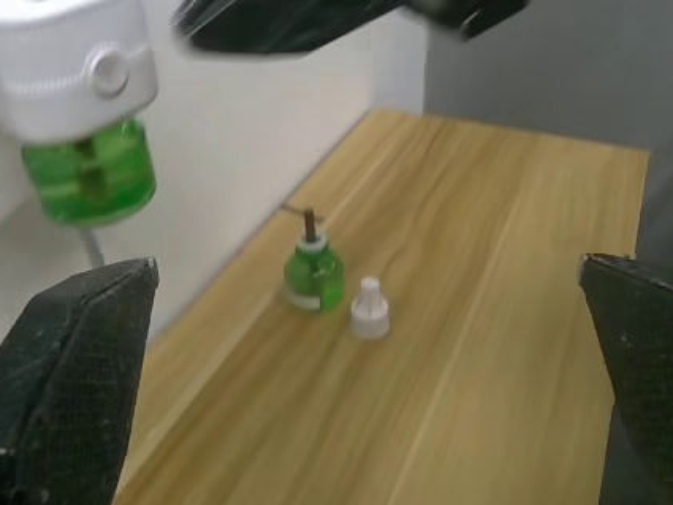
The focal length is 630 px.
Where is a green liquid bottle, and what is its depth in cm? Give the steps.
Pixel: (89, 173)
Edges: (37, 192), (151, 163)
Size in pixels = √((151 − 37)² + (192 − 163)²) = 118 px
Physical size ≈ 4.1 cm
Depth = focal length × physical size / size in pixels = 630 × 4.1 / 118 = 21.9 cm
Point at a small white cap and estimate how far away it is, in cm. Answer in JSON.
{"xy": [365, 306], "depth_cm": 41.5}
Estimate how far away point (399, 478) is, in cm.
33.4
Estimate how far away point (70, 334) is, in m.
0.072
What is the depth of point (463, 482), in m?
0.330
